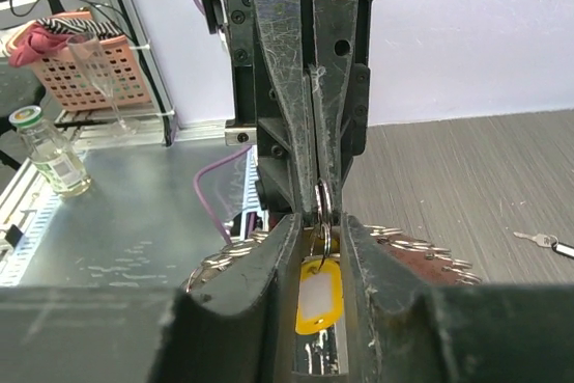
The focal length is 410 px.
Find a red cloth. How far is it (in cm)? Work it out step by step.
Location: (39, 44)
Endpoints: (31, 27), (42, 57)
Span in the image = √((42 - 31)² + (57 - 27)²) = 32 px
Real span ≈ 6.3 cm
Distance from the camera = focal length × real span / span in the image = 410 × 6.3 / 32 = 80.7 cm
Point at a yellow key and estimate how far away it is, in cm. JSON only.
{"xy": [321, 293], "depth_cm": 15.8}
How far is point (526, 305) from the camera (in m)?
0.034
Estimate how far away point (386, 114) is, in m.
0.896
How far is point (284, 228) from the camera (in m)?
0.126
